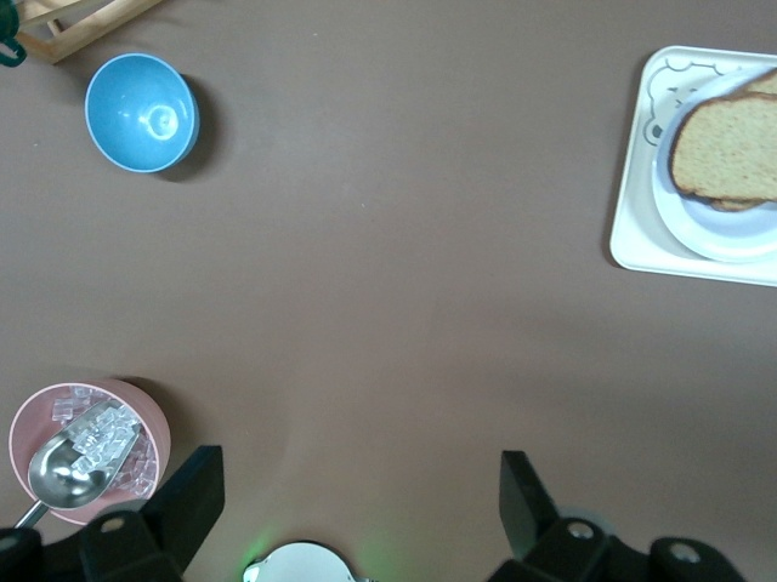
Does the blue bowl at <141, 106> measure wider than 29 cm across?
No.

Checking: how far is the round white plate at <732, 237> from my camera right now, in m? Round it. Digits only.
0.59

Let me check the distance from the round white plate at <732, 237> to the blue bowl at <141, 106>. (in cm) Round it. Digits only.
76

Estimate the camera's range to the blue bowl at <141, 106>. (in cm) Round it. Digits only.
59

